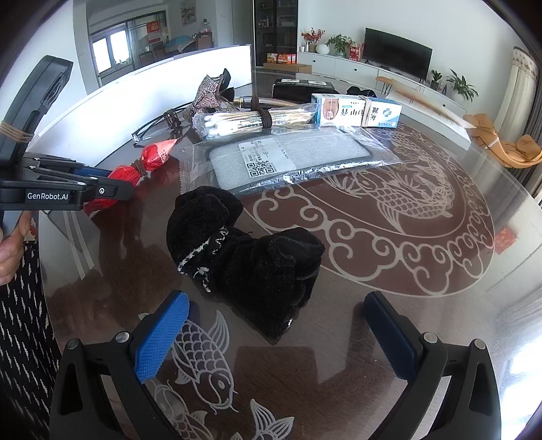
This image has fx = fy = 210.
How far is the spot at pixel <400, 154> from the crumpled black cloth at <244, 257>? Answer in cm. 23.4 centimetres.
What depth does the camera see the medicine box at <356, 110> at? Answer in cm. 23.0 centimetres.
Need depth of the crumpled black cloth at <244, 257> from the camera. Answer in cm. 9.8 centimetres.
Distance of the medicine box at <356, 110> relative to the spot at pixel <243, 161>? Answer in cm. 17.9 centimetres.
